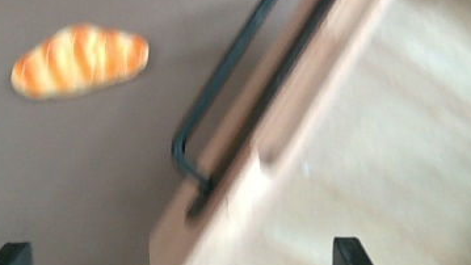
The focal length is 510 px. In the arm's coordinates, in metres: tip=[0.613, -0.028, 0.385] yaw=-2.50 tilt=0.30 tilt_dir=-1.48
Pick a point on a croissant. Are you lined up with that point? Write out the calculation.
Croissant: pixel (78, 62)
Going straight down, the gripper lands at: (148, 142)
Offset right in the picture ≈ -0.069 m
Offset up in the picture ≈ 0.081 m
Picture right, in the arm's axes = (cos(yaw), sin(yaw)) = (cos(-2.50), sin(-2.50)) = (-0.801, -0.598)
Picture up, in the arm's axes = (-sin(yaw), cos(yaw)) = (0.598, -0.801)
Move = offset right · picture right + offset up · picture up = -0.069 · (-0.801, -0.598) + 0.081 · (0.598, -0.801) = (0.104, -0.024) m
New position = tip + move = (0.613, -0.028) + (0.104, -0.024) = (0.717, -0.052) m
Length of the move = √(0.104² + (-0.024)²) = 0.107 m
Lined up (within 0.02 m)? 0.107 ≥ 0.02, so no
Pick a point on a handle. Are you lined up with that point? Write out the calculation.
Handle: pixel (235, 53)
Going straight down, the gripper lands at: (148, 142)
Offset right in the picture ≈ 0.045 m
Offset up in the picture ≈ 0.069 m
Picture right, in the arm's axes = (cos(yaw), sin(yaw)) = (cos(-2.50), sin(-2.50)) = (-0.801, -0.598)
Picture up, in the arm's axes = (-sin(yaw), cos(yaw)) = (0.598, -0.801)
Move = offset right · picture right + offset up · picture up = 0.045 · (-0.801, -0.598) + 0.069 · (0.598, -0.801) = (0.005, -0.082) m
New position = tip + move = (0.613, -0.028) + (0.005, -0.082) = (0.618, -0.110) m
Length of the move = √(0.005² + (-0.082)²) = 0.082 m
Lined up (within 0.02 m)? 0.082 ≥ 0.02, so no
